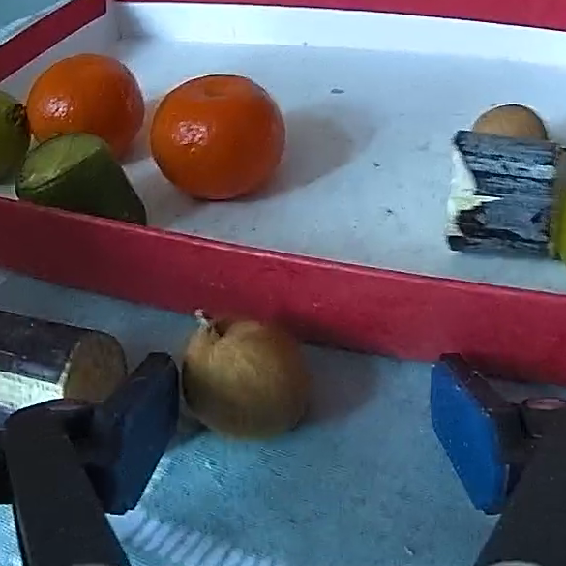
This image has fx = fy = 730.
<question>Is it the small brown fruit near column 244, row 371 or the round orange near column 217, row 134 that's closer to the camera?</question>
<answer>The small brown fruit.</answer>
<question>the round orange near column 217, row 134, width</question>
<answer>Approximately 4.3 cm.</answer>
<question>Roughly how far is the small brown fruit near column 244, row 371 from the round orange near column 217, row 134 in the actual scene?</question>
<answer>Approximately 9.2 cm.</answer>
